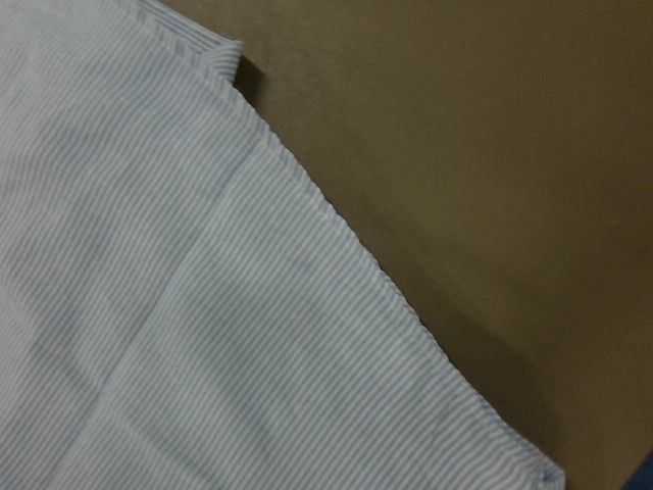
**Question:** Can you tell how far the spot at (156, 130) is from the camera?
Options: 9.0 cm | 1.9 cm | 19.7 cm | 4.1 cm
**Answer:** 19.7 cm

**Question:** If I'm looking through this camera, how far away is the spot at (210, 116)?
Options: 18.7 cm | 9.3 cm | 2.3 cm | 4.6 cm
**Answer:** 18.7 cm

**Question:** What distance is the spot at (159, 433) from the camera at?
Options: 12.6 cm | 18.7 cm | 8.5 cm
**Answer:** 18.7 cm

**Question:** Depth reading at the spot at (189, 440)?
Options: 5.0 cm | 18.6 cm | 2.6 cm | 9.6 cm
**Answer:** 18.6 cm

